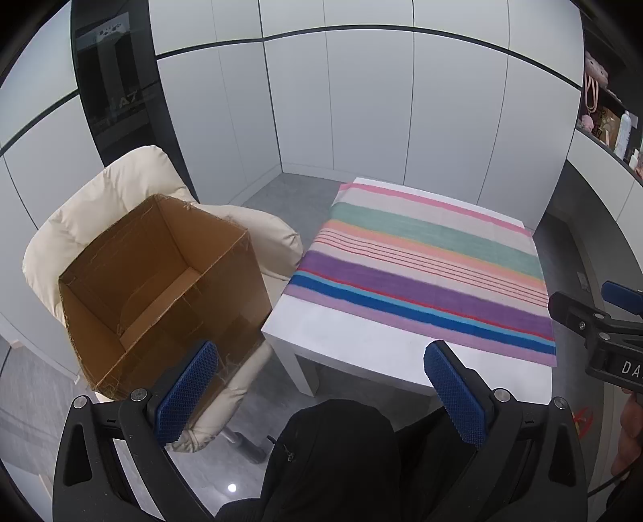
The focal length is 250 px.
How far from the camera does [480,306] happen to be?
0.39m

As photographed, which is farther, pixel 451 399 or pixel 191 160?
pixel 191 160

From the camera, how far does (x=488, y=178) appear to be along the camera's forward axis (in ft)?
3.44

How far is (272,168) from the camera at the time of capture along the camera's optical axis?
161.7 cm

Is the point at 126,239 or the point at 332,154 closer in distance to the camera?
the point at 126,239

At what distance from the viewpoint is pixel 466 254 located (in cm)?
47.3

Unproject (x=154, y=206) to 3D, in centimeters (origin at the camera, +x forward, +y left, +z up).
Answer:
(41.0, 33.7, 13.1)

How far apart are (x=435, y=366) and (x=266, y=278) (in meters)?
0.46

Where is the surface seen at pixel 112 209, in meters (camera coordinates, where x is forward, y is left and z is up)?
(0.446, 0.522, 0.156)

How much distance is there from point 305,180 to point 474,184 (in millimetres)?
1088

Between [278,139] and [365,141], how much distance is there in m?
0.63

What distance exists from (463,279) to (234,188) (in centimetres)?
133.8

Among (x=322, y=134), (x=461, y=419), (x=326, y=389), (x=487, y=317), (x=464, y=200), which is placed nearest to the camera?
(x=461, y=419)

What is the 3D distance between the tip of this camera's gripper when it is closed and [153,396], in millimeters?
89

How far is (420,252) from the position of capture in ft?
1.58

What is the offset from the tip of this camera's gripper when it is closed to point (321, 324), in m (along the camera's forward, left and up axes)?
(0.264, -0.003, -0.052)

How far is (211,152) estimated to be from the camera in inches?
43.55

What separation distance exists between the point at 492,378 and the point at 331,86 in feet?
4.80

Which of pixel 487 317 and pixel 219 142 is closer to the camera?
pixel 487 317

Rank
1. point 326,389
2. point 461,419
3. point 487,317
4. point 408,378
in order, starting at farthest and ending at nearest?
1. point 326,389
2. point 487,317
3. point 408,378
4. point 461,419

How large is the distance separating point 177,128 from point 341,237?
0.98m

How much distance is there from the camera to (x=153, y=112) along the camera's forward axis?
2.331 feet

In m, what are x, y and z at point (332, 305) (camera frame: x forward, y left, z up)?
(0.415, -0.023, -0.059)

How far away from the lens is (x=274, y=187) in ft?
5.21

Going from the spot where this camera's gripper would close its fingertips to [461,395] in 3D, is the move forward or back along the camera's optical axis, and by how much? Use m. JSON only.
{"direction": "back", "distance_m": 0.061}

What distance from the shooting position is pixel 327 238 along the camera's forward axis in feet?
1.71

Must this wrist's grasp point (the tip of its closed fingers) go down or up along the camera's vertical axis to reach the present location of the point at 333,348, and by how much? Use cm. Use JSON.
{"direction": "down", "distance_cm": 8.4}
